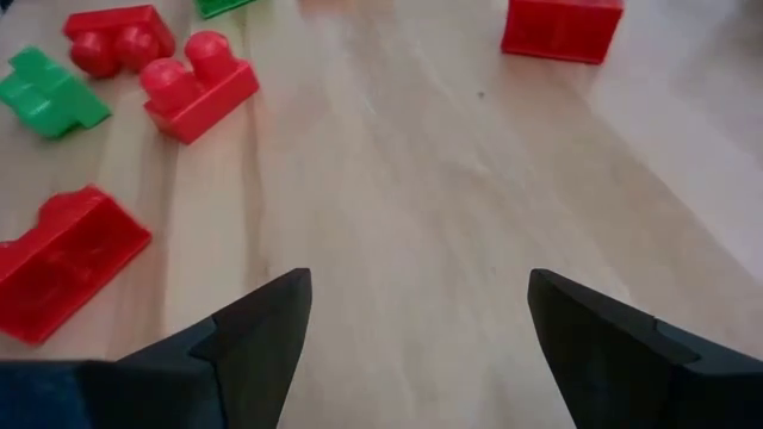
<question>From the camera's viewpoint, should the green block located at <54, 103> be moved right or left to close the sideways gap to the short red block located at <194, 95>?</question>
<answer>Right.</answer>
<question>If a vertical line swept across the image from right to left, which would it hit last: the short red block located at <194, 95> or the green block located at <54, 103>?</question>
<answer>The green block.</answer>
